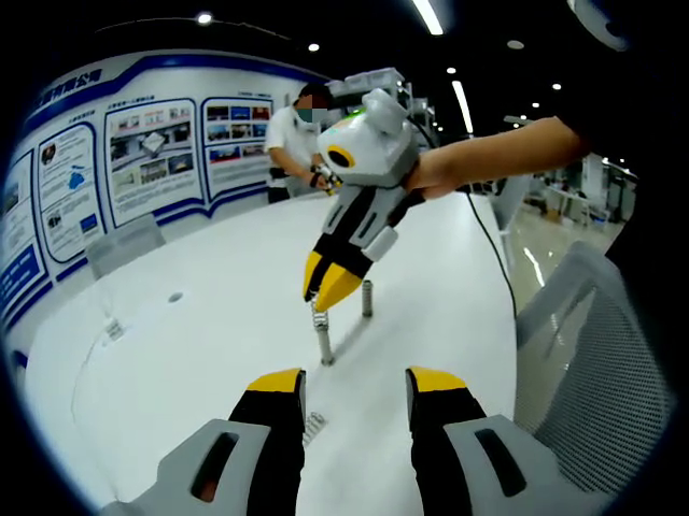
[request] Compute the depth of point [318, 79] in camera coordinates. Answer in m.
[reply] 2.570 m.
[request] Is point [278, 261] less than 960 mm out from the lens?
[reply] Yes.
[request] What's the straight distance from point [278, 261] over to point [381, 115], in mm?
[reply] 435 mm.
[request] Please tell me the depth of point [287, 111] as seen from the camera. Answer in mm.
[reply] 1125 mm.
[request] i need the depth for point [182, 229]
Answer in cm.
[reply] 171.3 cm.
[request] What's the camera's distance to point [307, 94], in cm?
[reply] 107.0 cm.
